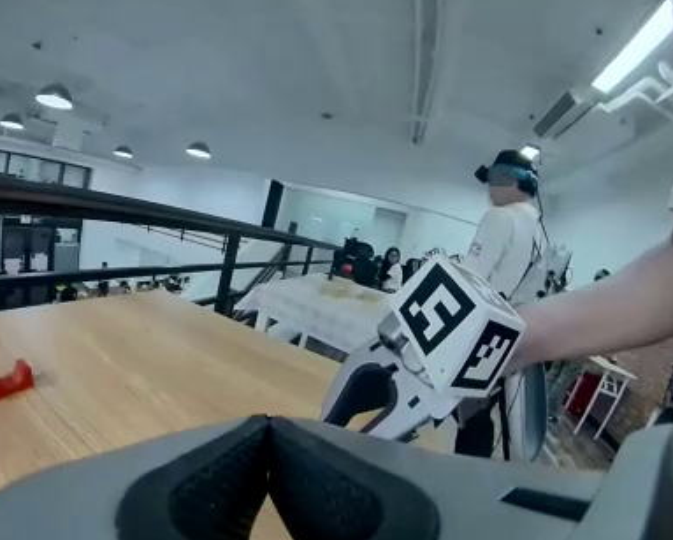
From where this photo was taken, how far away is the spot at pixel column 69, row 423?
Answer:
Around 17.2 cm.
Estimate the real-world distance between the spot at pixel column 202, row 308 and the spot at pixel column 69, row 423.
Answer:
Roughly 50.3 cm in a straight line.
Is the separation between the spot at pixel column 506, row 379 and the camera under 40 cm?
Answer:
Yes
